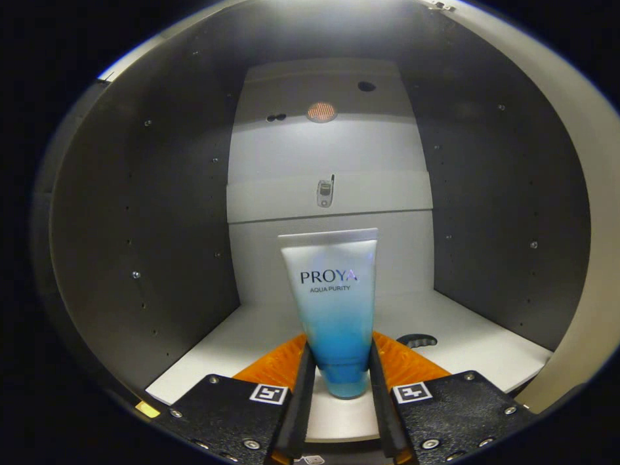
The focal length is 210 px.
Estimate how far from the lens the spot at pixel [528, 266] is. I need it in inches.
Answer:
4.4 inches
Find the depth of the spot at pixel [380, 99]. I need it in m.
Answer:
0.323 metres
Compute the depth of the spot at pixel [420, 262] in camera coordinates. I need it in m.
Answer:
0.309 metres
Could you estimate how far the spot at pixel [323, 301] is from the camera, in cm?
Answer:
9.5 centimetres
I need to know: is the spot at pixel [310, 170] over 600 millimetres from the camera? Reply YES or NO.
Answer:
NO
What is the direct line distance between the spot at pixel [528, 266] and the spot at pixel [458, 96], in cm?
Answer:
24.3 centimetres
